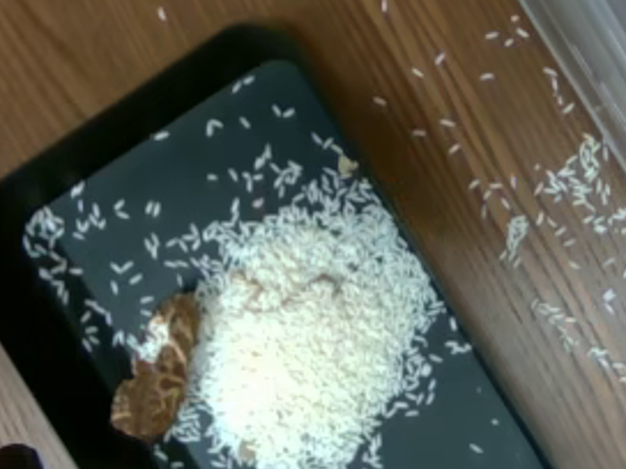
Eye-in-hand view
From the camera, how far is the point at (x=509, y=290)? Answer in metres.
0.343 metres.
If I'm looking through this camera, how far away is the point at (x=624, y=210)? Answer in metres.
0.328 metres.
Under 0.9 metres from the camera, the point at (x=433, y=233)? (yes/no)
Yes.
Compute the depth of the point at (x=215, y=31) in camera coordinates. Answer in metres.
0.364 metres.
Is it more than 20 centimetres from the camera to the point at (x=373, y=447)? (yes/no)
Yes.
